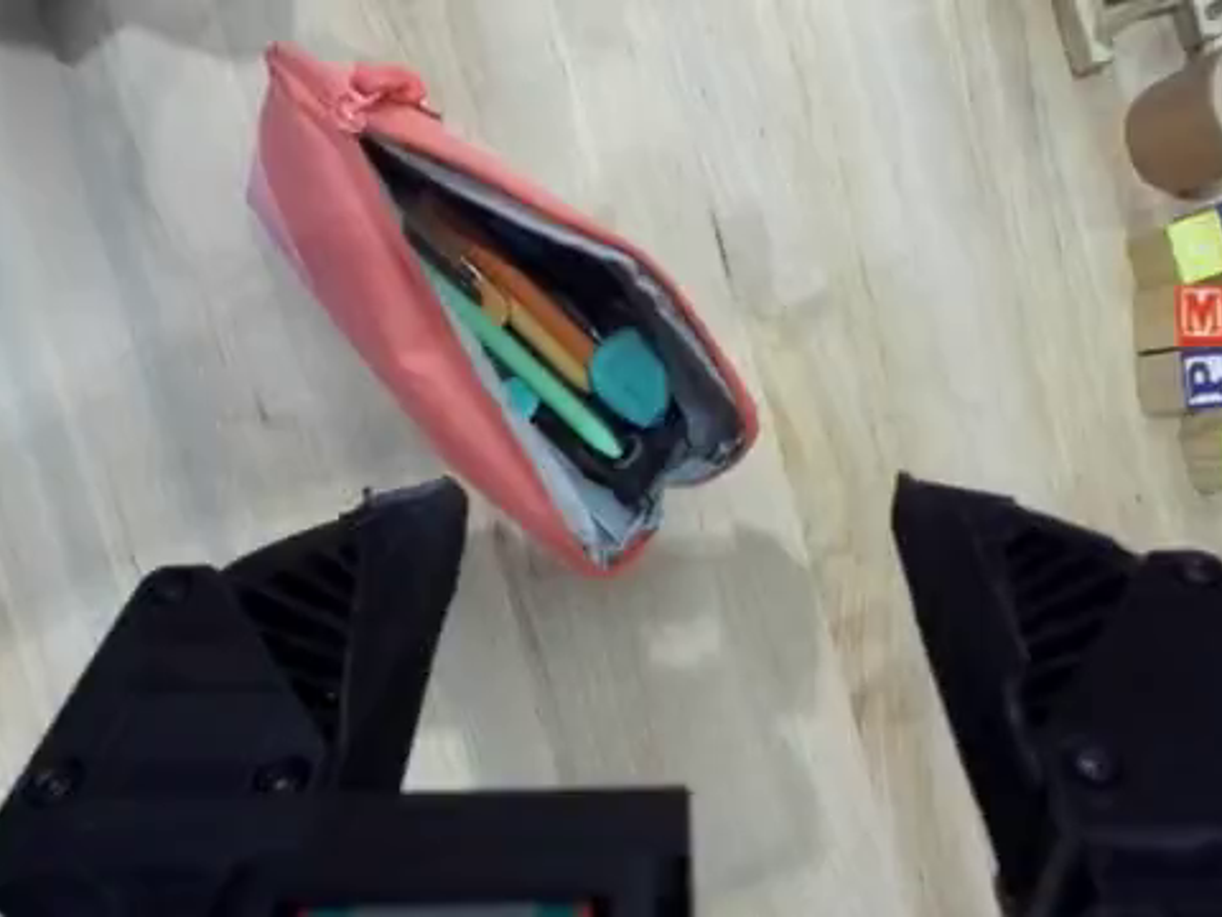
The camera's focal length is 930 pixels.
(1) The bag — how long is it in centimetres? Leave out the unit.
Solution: 20.7
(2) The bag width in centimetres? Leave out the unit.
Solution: 9.2
